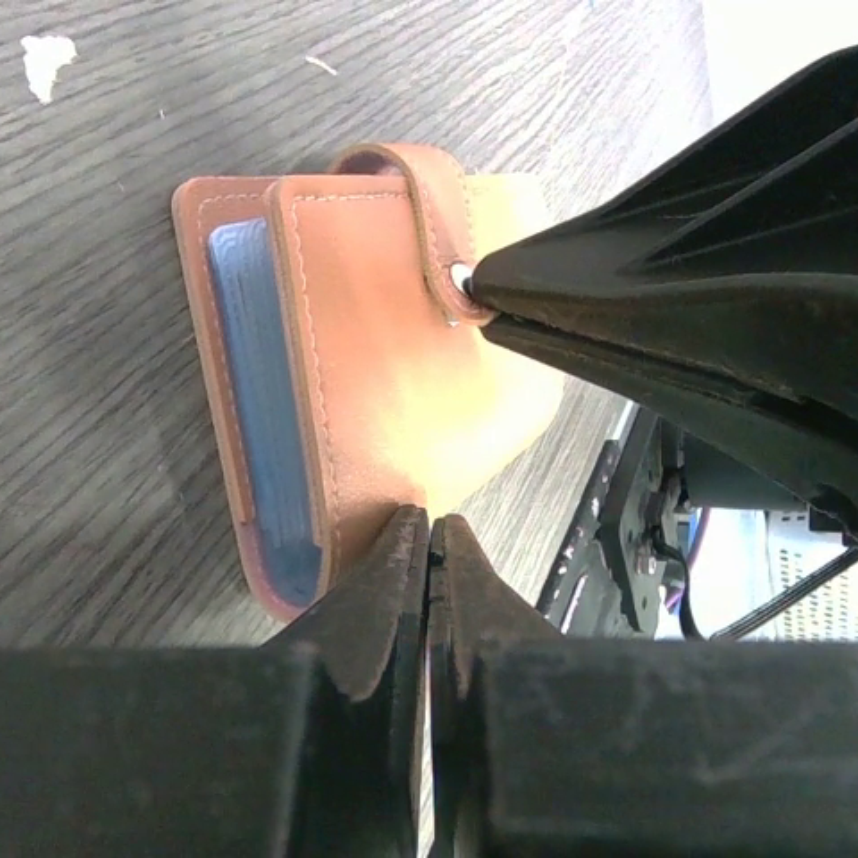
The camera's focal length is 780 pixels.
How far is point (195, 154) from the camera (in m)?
0.128
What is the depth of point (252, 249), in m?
0.122
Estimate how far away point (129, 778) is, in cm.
3.1
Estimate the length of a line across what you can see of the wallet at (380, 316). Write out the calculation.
Real span ≈ 7.2 cm
Endpoints: (347, 151), (419, 505)
Span in pixels = √((419 - 347)² + (505 - 151)²) = 361 px
